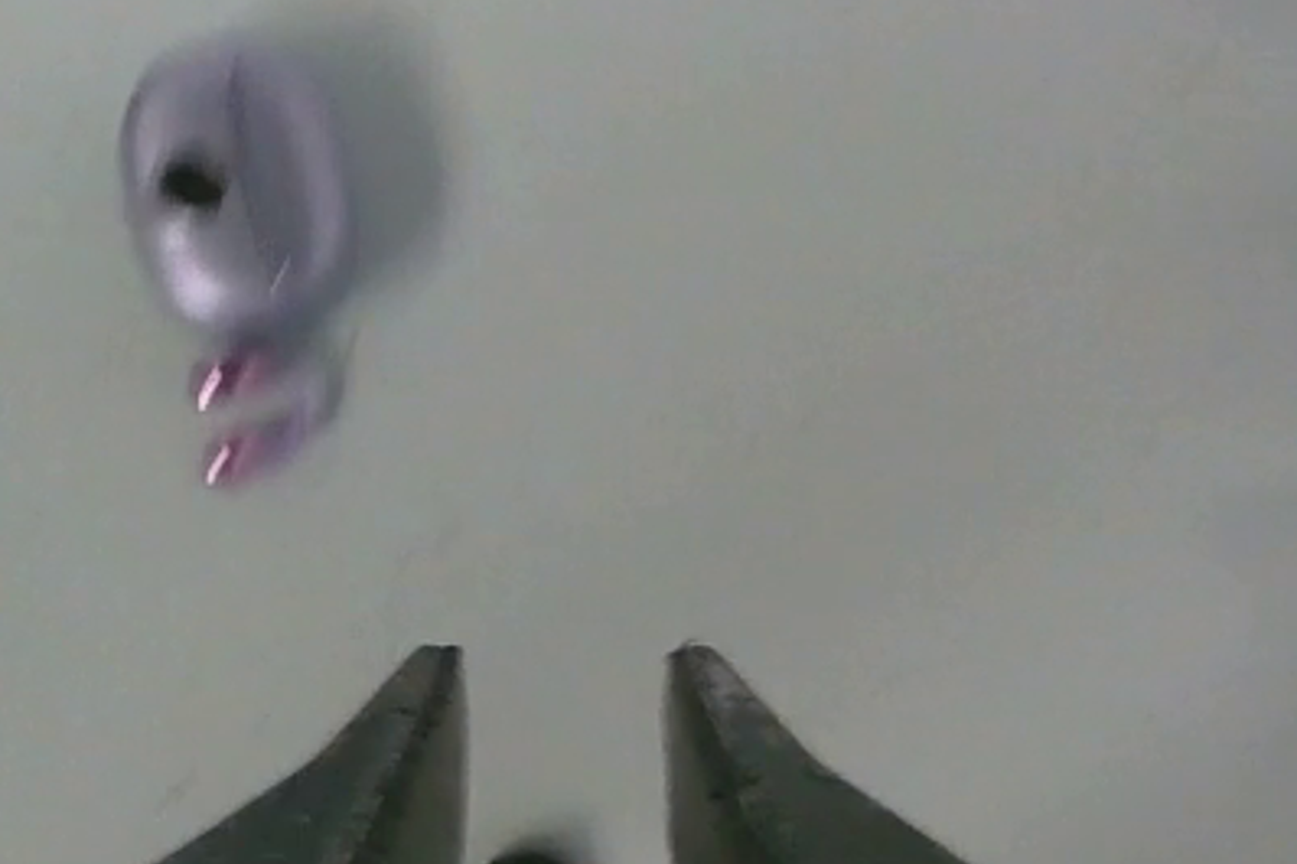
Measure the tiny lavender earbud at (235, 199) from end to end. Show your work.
True span ≈ 6.3 cm
Endpoints: (214, 44), (255, 335)
Span in the image = √((255 − 214)² + (335 − 44)²) = 294 px
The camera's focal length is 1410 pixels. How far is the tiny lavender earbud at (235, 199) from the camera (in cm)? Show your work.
Depth = focal length × true span ÷ span in the image = 1410 × 6.3 ÷ 294 = 30.2 cm
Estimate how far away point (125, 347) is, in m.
0.317
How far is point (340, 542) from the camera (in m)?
0.320
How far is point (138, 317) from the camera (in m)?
0.317
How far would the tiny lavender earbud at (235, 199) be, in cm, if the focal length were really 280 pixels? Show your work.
Depth = focal length × true span ÷ span in the image = 280 × 6.3 ÷ 294 = 6.0 cm
